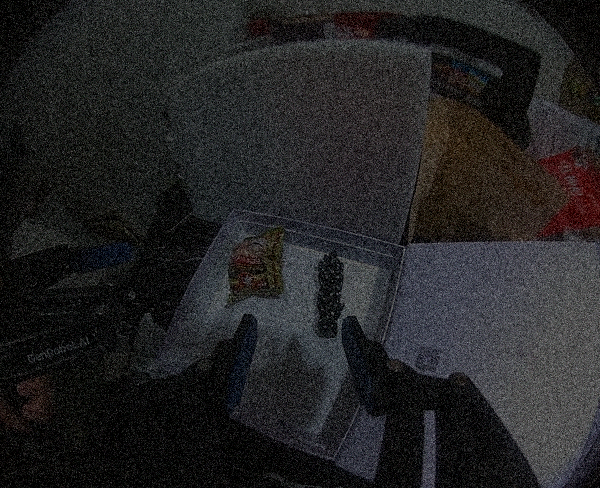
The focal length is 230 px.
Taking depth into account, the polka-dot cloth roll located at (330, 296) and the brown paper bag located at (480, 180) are 200 millimetres apart.
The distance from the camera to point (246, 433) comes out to 217 millimetres.
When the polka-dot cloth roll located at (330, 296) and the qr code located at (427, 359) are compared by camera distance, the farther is the polka-dot cloth roll.
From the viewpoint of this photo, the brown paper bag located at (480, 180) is 148 millimetres away.
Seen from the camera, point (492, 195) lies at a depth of 144 millimetres.
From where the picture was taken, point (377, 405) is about 64 millimetres away.
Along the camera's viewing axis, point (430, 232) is 264 millimetres out.
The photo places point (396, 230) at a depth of 218 millimetres.
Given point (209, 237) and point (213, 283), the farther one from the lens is point (209, 237).
